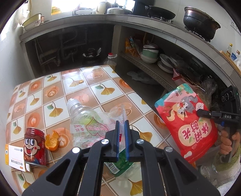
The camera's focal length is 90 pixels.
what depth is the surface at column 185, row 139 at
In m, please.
Roughly 0.174 m from the viewpoint.
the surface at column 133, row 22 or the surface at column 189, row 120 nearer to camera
That's the surface at column 189, row 120.
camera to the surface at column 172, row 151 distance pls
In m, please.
Close to 0.061 m.
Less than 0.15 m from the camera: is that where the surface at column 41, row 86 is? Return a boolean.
false
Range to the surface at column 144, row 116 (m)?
Roughly 0.288 m from the viewpoint.
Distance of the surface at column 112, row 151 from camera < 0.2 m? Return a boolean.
true
